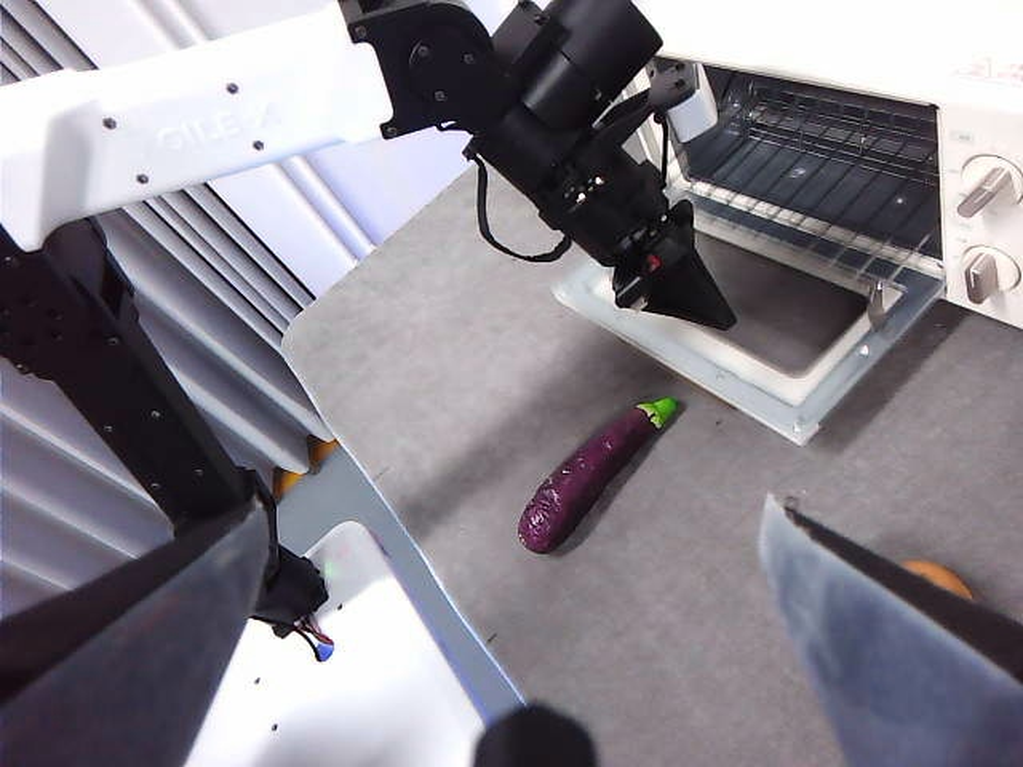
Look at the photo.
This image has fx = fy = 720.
<question>The eggplant at column 566, row 496, length end to end? Roughly is fine.</question>
<answer>close to 15cm</answer>
<question>Of the two, the cream Toshiba oven at column 843, row 152 and the eggplant at column 566, row 496, which one is farther back?</question>
<answer>The cream Toshiba oven, I'd say.</answer>
<question>Measure how far the cream Toshiba oven at column 843, row 152 and the eggplant at column 566, row 496 are from each other. Roughly is fine.</question>
<answer>About 40cm, straight-line.</answer>
<question>For a two-finger grasp, how wide is the eggplant at column 566, row 496? Roughly is fine.</question>
<answer>That'd be about 3cm.</answer>
